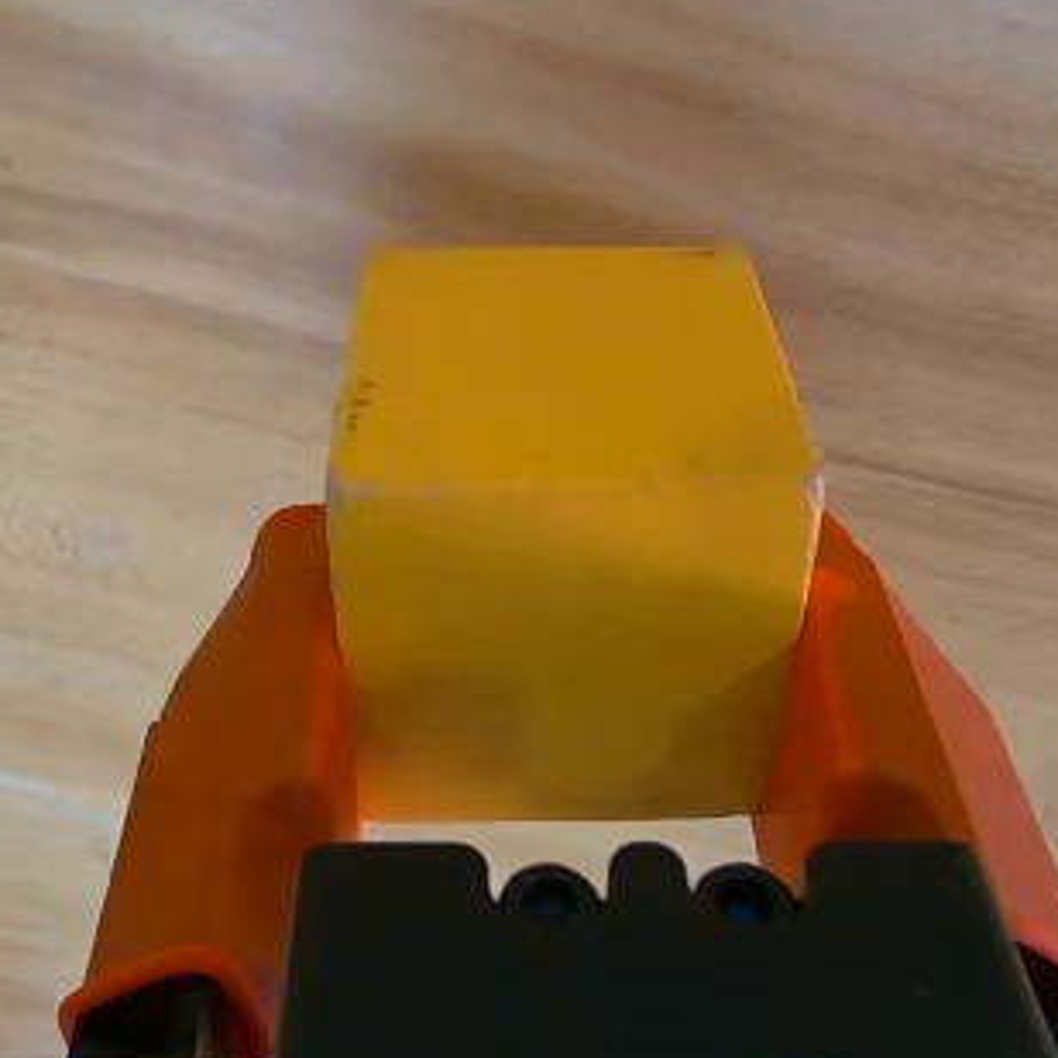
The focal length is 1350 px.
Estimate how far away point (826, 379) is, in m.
0.180
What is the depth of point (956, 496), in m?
0.189
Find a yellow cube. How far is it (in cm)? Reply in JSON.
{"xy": [575, 479], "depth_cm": 10.8}
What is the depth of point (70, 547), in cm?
19.8
